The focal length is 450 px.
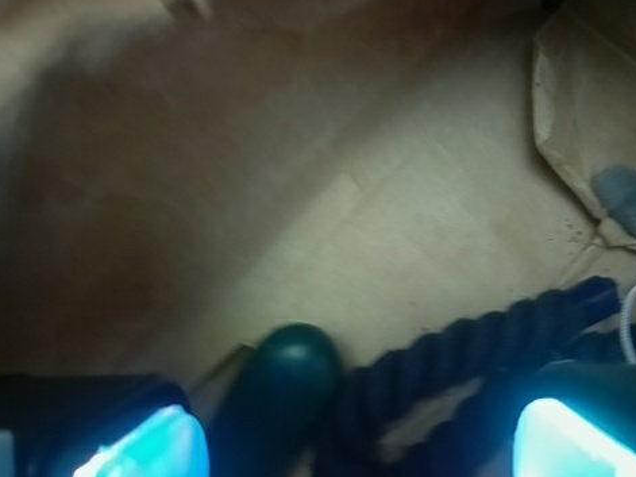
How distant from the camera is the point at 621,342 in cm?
11.8

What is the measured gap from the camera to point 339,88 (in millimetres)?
144

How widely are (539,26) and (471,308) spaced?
9.8 centimetres

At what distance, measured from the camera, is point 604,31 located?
5.45 inches

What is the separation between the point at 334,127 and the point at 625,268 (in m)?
0.104

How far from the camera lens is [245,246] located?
0.147 m

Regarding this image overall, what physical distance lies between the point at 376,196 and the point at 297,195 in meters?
0.026

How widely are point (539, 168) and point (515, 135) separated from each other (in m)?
0.013

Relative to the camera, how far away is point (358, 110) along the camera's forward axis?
0.483 feet

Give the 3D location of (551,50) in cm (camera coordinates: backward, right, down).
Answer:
(-13.9, 7.6, -6.2)

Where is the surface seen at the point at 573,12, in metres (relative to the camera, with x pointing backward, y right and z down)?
(-0.141, 0.085, -0.076)

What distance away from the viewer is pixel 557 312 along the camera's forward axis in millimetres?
122

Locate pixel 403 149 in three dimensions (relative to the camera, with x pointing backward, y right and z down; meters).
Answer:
(-0.149, 0.028, -0.030)

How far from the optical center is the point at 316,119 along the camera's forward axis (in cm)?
14.5

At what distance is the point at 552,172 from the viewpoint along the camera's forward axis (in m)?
0.142

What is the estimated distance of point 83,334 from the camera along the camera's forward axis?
0.146 m

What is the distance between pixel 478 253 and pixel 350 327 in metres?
0.048

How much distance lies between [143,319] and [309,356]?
64 mm
